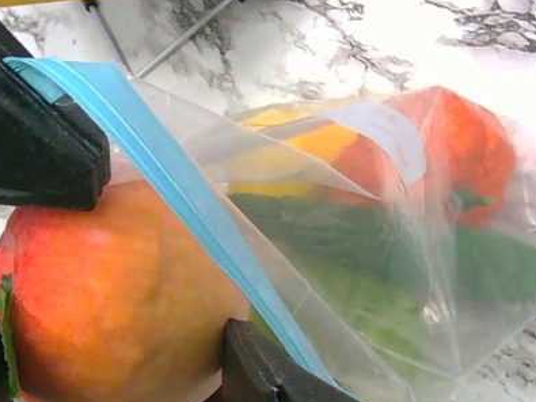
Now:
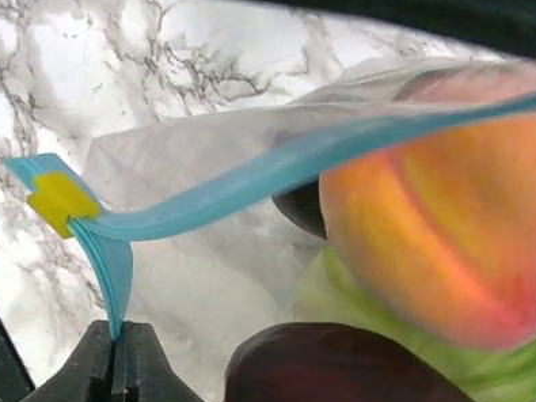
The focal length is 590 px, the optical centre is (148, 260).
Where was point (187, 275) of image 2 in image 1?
hidden
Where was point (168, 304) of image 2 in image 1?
hidden
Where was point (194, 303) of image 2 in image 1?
hidden
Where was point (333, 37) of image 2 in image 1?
[247, 97]
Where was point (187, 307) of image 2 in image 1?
hidden
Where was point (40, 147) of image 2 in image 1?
hidden
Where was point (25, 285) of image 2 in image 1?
hidden
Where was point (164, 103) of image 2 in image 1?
hidden
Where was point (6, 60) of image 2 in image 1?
out of view
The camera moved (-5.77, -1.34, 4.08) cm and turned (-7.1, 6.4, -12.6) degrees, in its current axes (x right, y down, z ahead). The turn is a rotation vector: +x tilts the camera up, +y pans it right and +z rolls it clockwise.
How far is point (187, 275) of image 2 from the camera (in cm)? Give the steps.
Match in image 1: hidden, so can't triangulate
Depth ≈ 34.8 cm
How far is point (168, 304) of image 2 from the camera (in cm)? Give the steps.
Match in image 1: hidden, so can't triangulate
Depth ≈ 34.9 cm
